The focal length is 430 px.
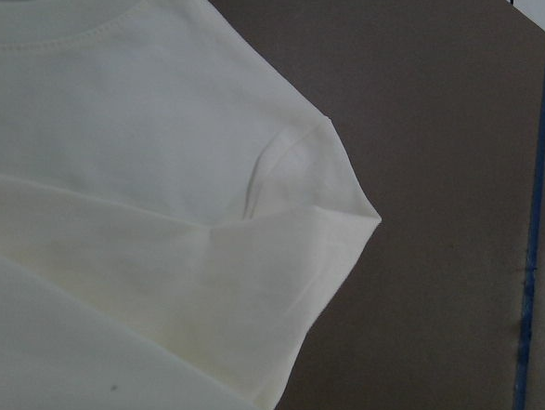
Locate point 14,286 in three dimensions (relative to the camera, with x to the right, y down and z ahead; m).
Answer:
(-0.097, 0.031, 0.161)

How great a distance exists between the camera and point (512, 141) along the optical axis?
32.9 centimetres

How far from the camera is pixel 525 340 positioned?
0.287 meters

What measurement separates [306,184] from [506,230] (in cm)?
16.4

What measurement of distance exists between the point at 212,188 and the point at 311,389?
0.363 ft

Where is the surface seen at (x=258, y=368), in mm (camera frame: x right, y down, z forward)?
(-5, 64, 169)

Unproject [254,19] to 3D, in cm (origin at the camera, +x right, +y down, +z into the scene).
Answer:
(-1.0, -10.7, 24.8)

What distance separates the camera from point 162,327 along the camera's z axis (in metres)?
0.187

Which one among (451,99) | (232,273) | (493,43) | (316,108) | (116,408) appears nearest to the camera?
(116,408)

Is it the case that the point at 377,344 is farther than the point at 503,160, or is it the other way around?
the point at 503,160

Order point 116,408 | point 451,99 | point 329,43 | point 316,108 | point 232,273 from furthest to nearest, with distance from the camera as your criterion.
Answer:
point 451,99
point 329,43
point 316,108
point 232,273
point 116,408

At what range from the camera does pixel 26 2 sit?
19.3cm

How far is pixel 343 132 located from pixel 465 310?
135 mm

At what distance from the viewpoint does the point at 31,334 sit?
156 millimetres

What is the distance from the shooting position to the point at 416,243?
0.264 m

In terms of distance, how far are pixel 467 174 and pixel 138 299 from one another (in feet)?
0.763

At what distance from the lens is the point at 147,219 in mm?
195

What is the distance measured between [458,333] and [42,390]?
0.736ft

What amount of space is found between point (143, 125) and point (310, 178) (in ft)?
0.303

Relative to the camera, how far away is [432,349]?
9.87 inches

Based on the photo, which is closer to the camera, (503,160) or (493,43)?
(503,160)

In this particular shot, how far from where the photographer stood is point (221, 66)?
0.230 m

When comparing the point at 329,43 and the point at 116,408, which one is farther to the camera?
the point at 329,43
